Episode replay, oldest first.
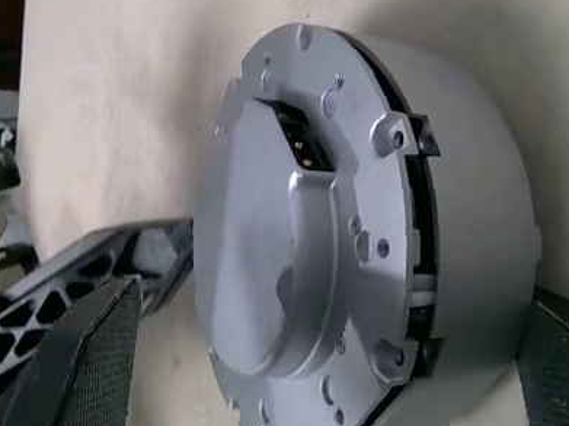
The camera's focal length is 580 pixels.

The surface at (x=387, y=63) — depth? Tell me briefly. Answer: About 3.7 inches.
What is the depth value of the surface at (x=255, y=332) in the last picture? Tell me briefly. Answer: It's 4.1 inches away.
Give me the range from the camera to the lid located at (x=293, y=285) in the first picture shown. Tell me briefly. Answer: 3.7 inches from the camera.
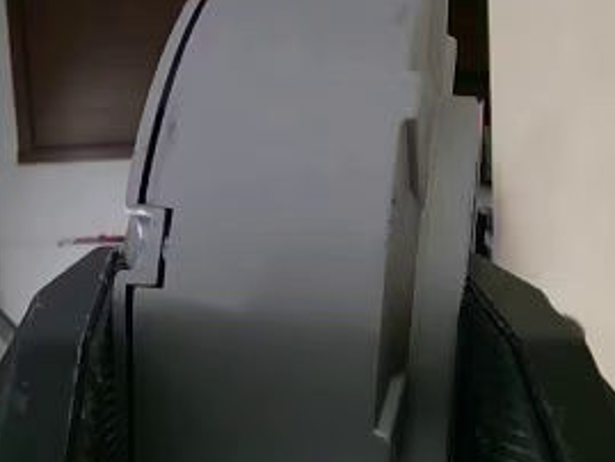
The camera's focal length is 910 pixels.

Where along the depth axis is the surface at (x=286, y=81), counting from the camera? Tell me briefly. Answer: 3.4 inches, roughly.
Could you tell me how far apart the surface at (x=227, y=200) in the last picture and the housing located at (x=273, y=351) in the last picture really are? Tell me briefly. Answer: Roughly 0.6 inches.
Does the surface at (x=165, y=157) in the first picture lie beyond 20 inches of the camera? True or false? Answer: false
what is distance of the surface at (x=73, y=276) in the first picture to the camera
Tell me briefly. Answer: 5.9 inches, roughly.
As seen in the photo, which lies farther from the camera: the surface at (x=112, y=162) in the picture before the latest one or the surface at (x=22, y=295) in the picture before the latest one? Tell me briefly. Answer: The surface at (x=112, y=162) in the picture before the latest one is farther.
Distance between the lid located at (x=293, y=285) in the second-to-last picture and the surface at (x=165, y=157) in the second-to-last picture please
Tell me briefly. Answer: Looks like 6.4 inches.
